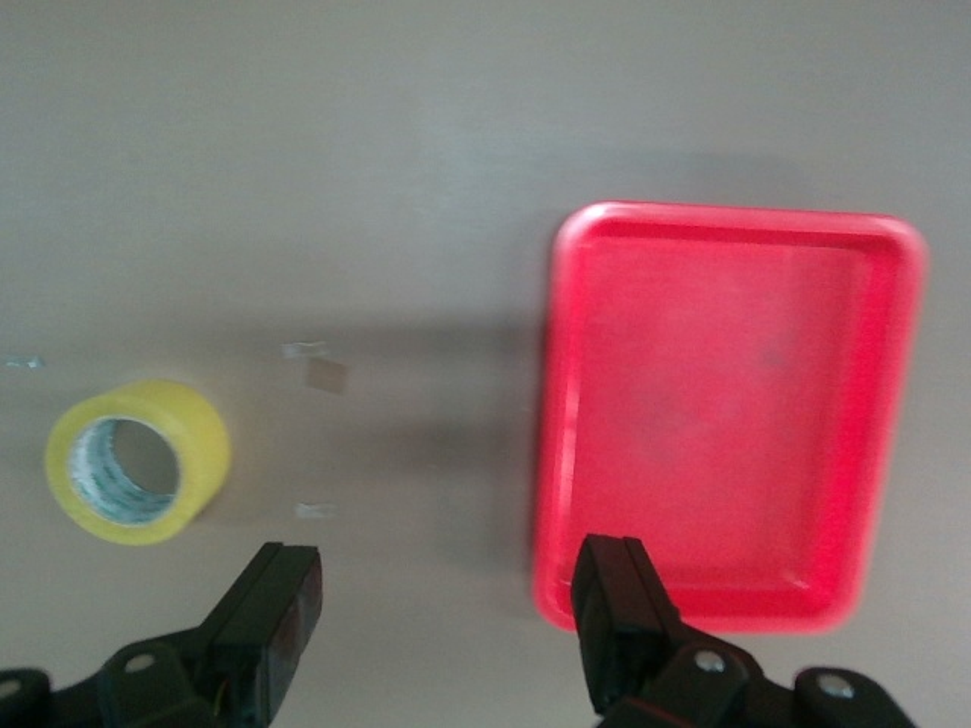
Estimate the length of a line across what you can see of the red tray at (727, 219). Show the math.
Actual size: about 26.8 cm
Opposite edges: (541, 412), (891, 431)
Size in pixels = sqrt((891 - 541)^2 + (431 - 412)^2) = 351 px
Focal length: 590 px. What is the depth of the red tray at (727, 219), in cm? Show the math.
Distance from the camera = focal length * actual size / size in pixels = 590 * 26.8 / 351 = 45.0 cm
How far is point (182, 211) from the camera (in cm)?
41.6
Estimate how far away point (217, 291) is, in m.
0.429
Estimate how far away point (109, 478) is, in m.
0.438
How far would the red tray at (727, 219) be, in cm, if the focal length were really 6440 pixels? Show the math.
Distance from the camera = focal length * actual size / size in pixels = 6440 * 26.8 / 351 = 491.7 cm
